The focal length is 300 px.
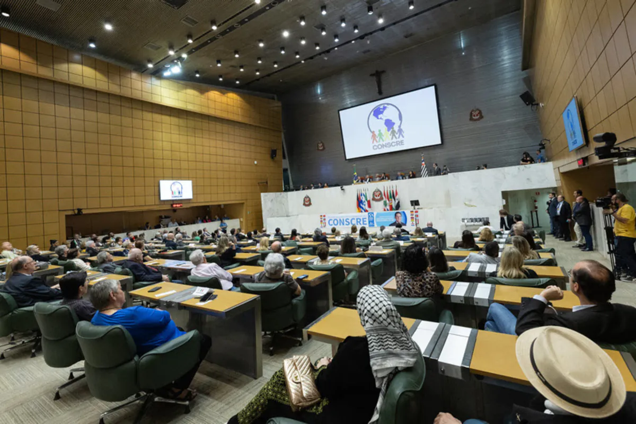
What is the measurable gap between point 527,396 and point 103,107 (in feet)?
53.8

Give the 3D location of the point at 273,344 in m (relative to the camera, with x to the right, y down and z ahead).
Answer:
(-0.50, 1.50, 3.39)

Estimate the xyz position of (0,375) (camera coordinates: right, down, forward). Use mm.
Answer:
(-3322, 1709, 3139)

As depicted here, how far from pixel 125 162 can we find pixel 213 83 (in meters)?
7.22

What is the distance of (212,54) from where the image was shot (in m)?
14.1

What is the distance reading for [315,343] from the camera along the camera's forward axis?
11.3 feet

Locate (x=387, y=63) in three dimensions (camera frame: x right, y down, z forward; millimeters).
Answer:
(3754, -8008, 16172)

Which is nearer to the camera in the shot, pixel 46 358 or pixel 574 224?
pixel 46 358

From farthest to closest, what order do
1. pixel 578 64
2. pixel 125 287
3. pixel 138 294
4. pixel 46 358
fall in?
pixel 578 64 > pixel 125 287 > pixel 138 294 > pixel 46 358

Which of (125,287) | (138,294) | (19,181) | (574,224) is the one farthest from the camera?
(19,181)

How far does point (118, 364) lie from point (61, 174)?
13.2 m

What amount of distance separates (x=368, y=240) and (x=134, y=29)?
1211 centimetres

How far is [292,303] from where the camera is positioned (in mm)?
3359

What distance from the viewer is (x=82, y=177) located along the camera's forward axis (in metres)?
12.3

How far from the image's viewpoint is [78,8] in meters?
9.93

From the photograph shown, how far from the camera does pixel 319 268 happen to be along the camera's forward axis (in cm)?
415

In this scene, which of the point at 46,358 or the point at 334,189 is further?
the point at 334,189

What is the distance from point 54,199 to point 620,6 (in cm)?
1603

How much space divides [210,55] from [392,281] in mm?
15056

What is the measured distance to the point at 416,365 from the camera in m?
1.30

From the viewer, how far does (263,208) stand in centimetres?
1739

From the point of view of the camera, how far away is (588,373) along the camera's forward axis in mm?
884

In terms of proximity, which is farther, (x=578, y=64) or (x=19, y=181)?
(x=19, y=181)
